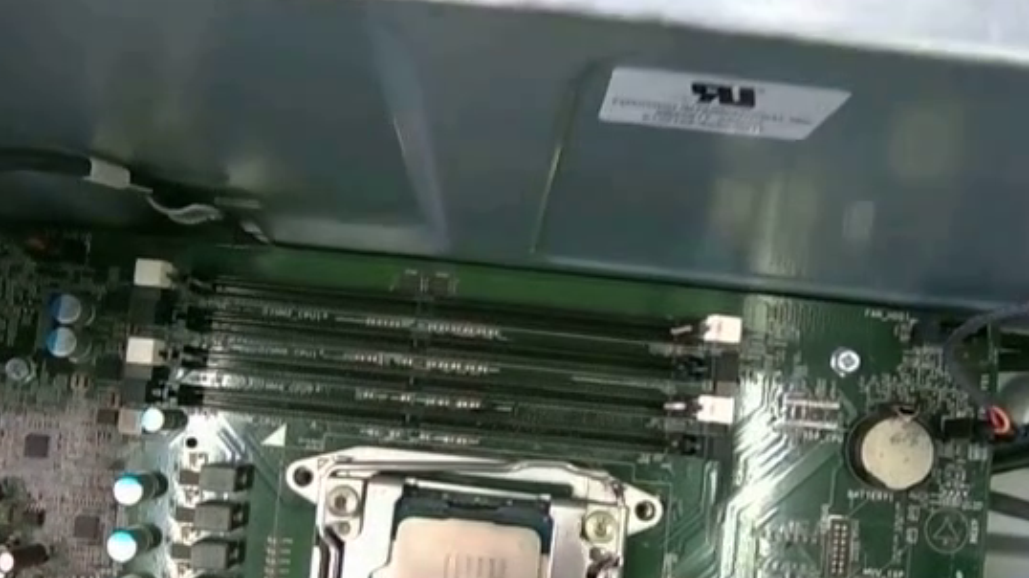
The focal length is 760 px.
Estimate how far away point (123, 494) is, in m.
0.20
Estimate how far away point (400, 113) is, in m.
0.12
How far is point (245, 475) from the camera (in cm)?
20.8
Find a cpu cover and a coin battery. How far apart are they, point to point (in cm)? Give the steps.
Cpu cover: pixel (614, 502), depth ≈ 20.5 cm
Coin battery: pixel (892, 448), depth ≈ 20.4 cm
Offset across the image ≈ 7.7 cm
Depth offset = 20.5 - 20.4 = 0.1 cm
Total distance = √(offset across the image² + depth offset²) = √(7.7² + 0.1²) = 7.7 cm
